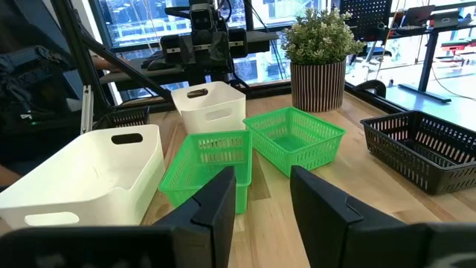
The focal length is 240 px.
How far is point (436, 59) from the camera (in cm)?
329.6
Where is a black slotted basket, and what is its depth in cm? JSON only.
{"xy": [425, 146], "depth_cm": 41.2}
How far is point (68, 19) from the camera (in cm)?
52.9
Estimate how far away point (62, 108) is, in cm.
77.2
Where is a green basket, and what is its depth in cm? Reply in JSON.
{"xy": [296, 140], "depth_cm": 47.8}
